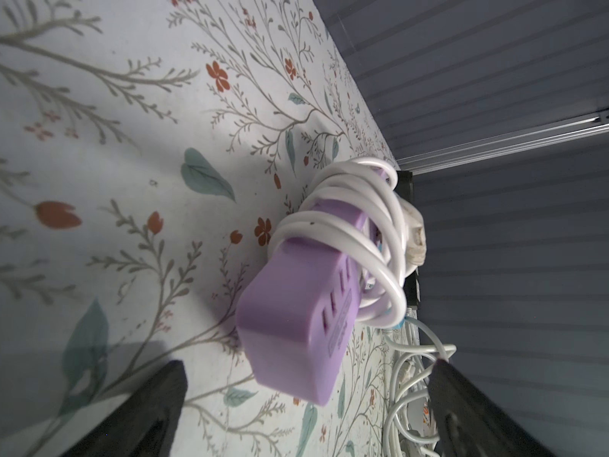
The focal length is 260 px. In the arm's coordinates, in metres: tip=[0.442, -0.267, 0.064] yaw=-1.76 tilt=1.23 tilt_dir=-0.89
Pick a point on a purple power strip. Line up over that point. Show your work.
Purple power strip: pixel (299, 302)
Going straight down, the gripper lands at: (303, 372)
Error right in the image ~ -0.011 m
Error up in the image ~ 0.023 m
Image right, in the arm's axes = (cos(yaw), sin(yaw)) = (cos(-1.76), sin(-1.76)) = (-0.188, -0.982)
Image up, in the arm's axes = (-sin(yaw), cos(yaw)) = (0.982, -0.188)
Move = error right * image right + error up * image up = -0.011 * (-0.188, -0.982) + 0.023 * (0.982, -0.188) = (0.025, 0.006) m
New position = tip + move = (0.442, -0.267) + (0.025, 0.006) = (0.467, -0.261) m
Distance to move = sqrt(0.025**2 + 0.006**2) = 0.026 m
Lined up to begin with (within 0.02 m)? 0.026 >= 0.02, so no
